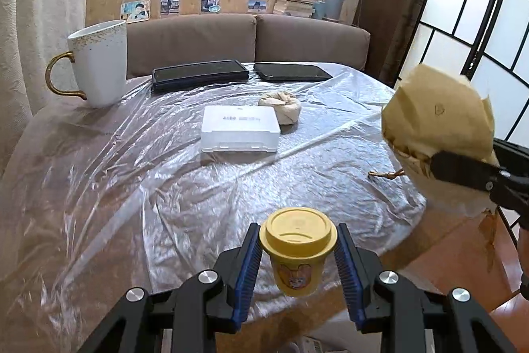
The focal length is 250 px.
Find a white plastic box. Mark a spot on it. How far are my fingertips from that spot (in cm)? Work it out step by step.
Where the fingertips would meet: at (296, 237), depth ≈ 13.1 cm
White plastic box: at (242, 129), depth ≈ 22.3 cm
Forward = object depth − fingertip depth = 22.3 − 13.1 = 9.2 cm
Right of the fingertips ≈ -5.0 cm
Down from the fingertips ≈ -7.6 cm
Total distance = √(forward² + right² + down²) = √(9.2² + (-5.0)² + (-7.6)²) = 12.9 cm
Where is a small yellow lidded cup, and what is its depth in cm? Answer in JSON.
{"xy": [298, 250], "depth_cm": 10.3}
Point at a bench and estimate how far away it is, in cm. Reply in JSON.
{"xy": [98, 200], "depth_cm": 15.6}
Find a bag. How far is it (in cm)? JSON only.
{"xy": [435, 120], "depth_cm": 12.8}
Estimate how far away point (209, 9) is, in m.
1.17
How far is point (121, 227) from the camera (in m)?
0.15
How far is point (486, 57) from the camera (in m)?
0.99
